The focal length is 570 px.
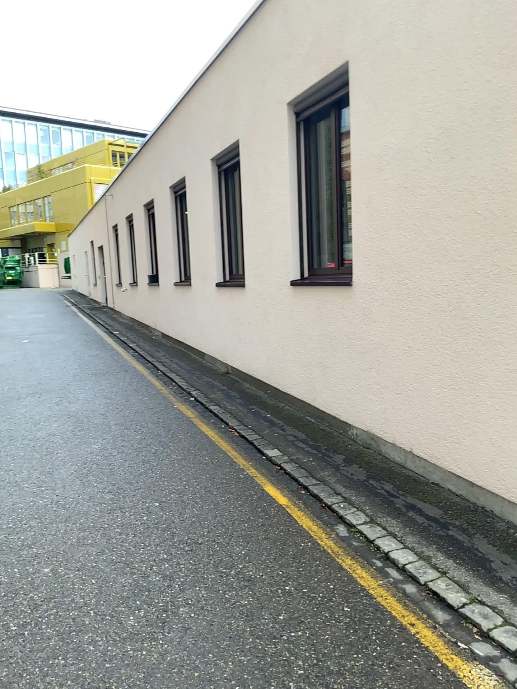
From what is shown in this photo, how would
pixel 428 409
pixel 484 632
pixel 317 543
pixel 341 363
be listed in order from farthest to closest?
pixel 341 363
pixel 428 409
pixel 317 543
pixel 484 632

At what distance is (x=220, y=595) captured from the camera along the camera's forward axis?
8.93 feet

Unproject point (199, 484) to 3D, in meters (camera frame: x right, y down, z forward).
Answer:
(-0.41, 1.05, 4.08)

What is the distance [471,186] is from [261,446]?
2.70m

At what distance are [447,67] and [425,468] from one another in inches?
103

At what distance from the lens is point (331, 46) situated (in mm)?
4934

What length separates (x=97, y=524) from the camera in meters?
3.42

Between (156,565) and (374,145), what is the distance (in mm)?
3215

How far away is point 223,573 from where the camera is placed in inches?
115

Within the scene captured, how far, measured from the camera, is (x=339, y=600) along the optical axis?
8.81 ft

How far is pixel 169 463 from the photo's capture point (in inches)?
177

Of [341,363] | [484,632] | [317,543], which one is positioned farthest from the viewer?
[341,363]

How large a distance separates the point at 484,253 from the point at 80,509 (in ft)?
9.52

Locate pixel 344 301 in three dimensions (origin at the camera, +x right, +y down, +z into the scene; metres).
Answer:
(0.74, -0.30, 4.86)

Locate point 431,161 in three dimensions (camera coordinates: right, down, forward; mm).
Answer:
(1103, -1116, 3641)

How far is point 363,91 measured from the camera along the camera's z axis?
14.3ft

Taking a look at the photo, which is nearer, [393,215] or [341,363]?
[393,215]

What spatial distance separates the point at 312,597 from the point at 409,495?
1.26 m

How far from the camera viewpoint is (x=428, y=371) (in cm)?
388

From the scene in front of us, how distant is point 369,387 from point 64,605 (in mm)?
2780

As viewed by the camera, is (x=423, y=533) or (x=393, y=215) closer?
(x=423, y=533)

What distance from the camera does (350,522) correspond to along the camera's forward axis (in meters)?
3.48
